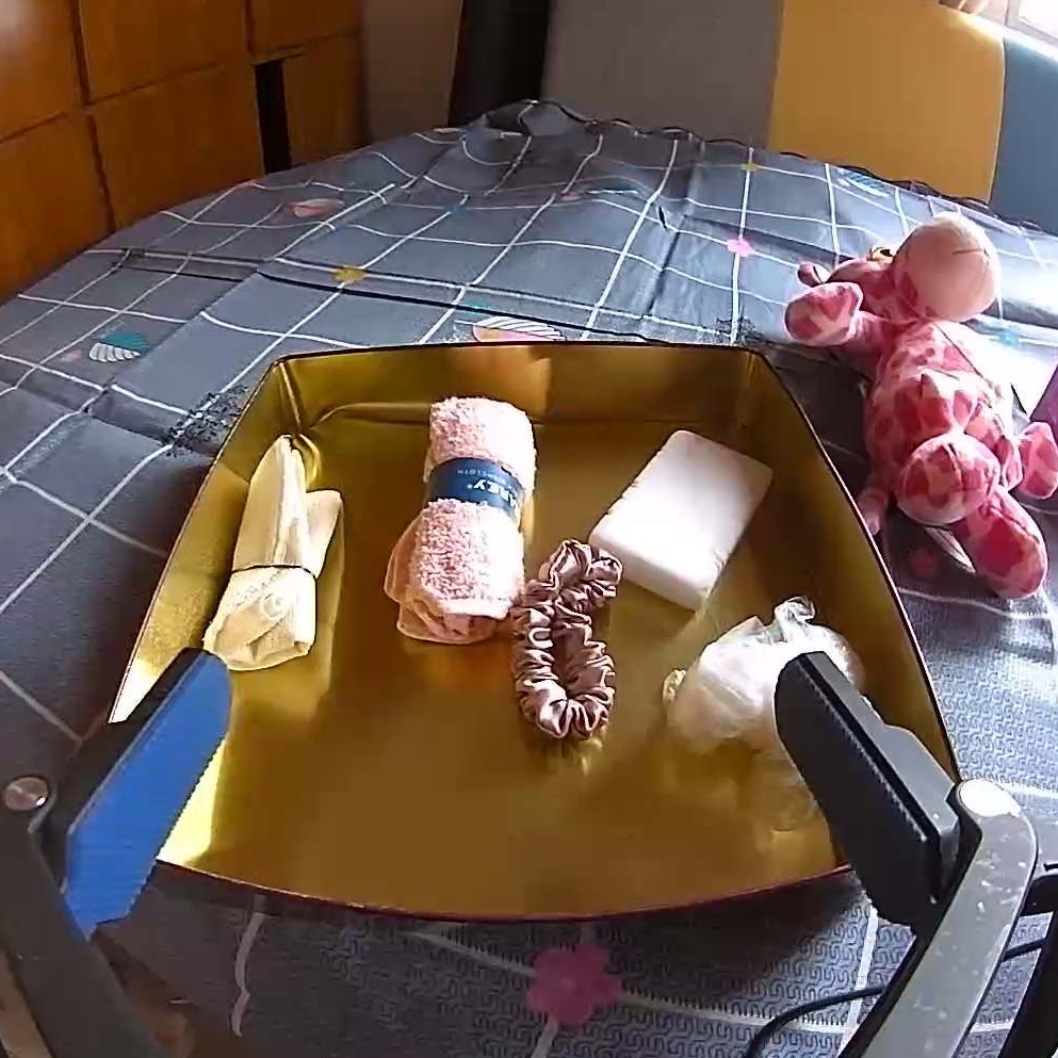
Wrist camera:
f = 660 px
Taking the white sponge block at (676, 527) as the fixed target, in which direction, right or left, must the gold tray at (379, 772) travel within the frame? right
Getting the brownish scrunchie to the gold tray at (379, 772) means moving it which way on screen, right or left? left
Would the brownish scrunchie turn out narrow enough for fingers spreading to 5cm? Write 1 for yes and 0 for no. 1
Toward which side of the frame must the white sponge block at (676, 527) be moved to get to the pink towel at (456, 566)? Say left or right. left
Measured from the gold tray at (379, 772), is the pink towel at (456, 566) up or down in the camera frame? up
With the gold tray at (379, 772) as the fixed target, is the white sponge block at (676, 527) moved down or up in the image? down
